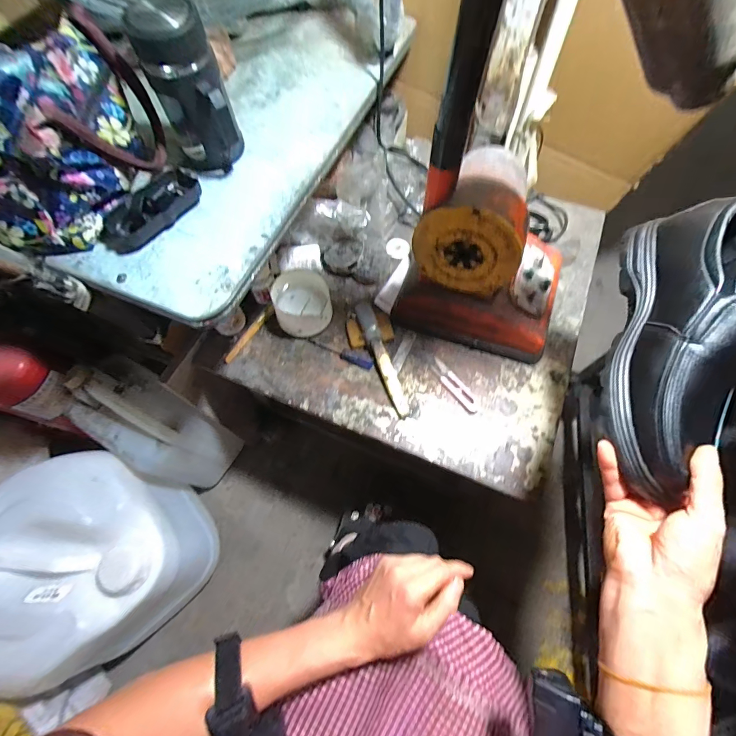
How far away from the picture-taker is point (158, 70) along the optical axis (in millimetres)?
395

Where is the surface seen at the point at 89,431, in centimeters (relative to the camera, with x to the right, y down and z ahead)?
(-46.5, 10.6, 60.7)

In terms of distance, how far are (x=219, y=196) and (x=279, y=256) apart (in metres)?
0.141

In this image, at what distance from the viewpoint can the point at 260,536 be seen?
819 millimetres

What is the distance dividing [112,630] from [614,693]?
65.2 centimetres

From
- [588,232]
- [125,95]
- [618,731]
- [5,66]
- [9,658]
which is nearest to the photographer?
[618,731]

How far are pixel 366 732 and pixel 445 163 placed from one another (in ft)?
1.845

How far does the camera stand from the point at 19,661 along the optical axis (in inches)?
19.14

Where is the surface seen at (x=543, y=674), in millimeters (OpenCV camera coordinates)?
(132, 231, 274)

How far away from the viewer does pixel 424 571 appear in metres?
0.337

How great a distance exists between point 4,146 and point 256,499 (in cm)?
71.7

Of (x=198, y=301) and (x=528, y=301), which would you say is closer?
(x=198, y=301)

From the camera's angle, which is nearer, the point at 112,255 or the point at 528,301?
the point at 112,255

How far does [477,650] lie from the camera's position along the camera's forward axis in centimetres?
36.9

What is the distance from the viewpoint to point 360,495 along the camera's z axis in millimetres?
912

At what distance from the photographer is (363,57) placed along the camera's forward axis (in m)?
0.572

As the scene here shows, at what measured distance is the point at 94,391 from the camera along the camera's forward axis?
62.8 centimetres

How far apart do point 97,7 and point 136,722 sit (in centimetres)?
81.3

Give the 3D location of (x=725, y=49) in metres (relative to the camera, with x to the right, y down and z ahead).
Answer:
(0.237, -0.211, 0.240)

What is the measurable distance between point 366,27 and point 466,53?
17.47 inches

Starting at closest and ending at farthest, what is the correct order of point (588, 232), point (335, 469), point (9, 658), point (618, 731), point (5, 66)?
1. point (618, 731)
2. point (5, 66)
3. point (9, 658)
4. point (588, 232)
5. point (335, 469)

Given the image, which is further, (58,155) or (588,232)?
(588,232)

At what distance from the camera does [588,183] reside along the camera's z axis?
714 mm
